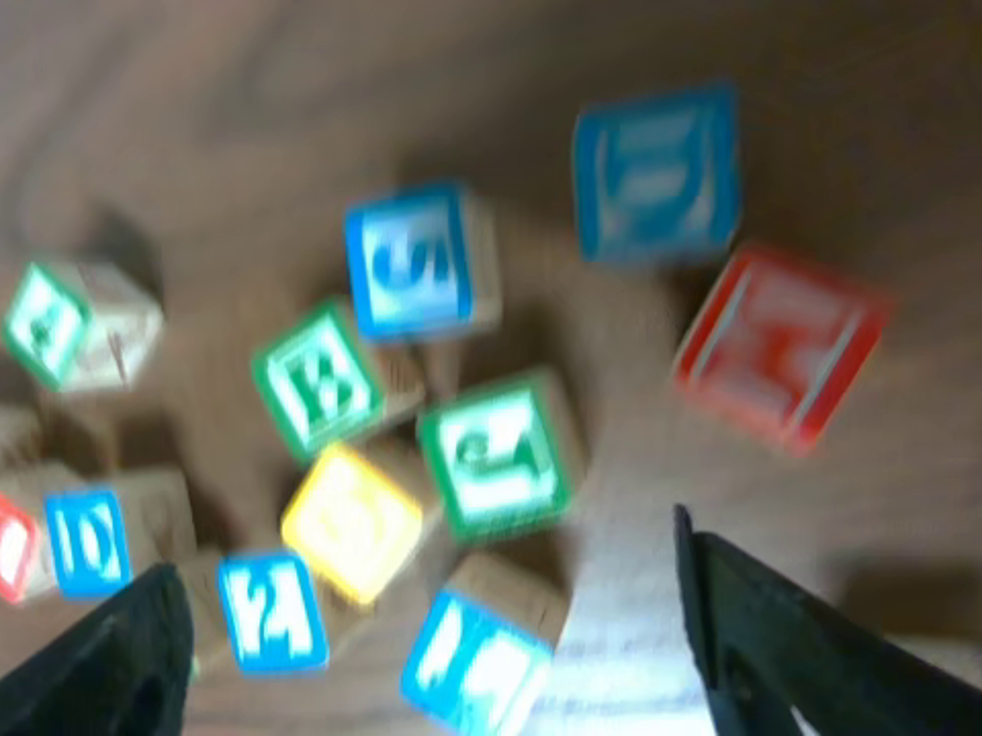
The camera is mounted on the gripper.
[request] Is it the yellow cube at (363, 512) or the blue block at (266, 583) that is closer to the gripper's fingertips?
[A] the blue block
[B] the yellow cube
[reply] B
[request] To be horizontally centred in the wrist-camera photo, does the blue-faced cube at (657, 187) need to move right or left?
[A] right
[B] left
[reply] B
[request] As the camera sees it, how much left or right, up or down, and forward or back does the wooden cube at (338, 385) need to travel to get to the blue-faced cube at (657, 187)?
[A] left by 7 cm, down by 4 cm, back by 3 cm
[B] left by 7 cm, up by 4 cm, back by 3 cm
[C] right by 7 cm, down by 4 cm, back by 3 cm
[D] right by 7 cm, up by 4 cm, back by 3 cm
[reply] D
